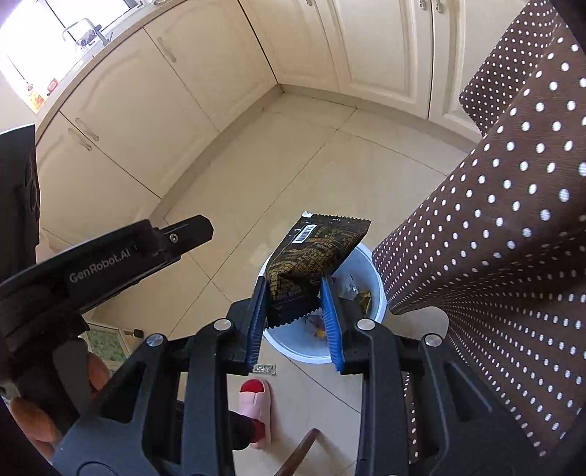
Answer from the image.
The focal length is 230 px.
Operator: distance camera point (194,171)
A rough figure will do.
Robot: 100cm
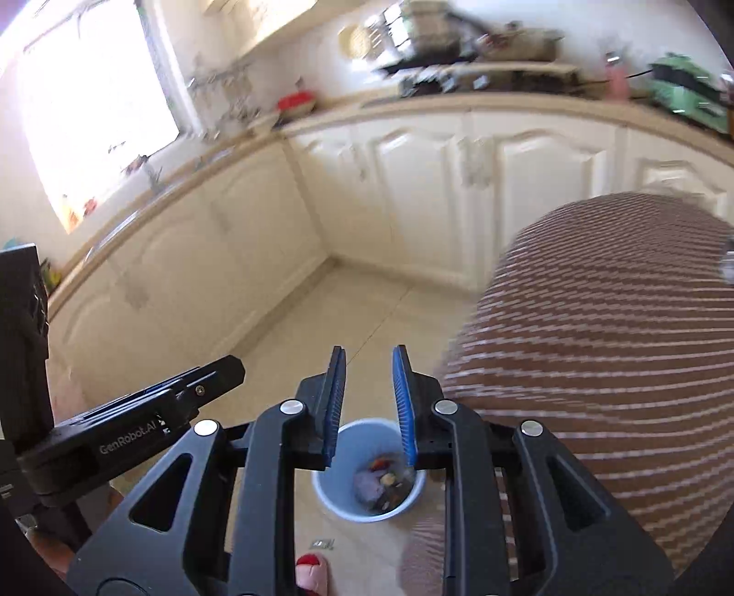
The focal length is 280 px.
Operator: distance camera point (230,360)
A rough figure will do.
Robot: 15cm
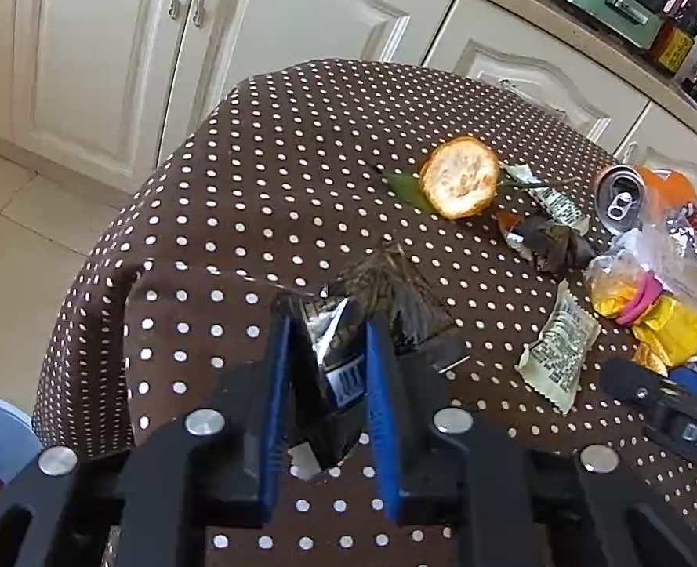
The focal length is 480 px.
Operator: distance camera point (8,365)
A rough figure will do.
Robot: 72cm
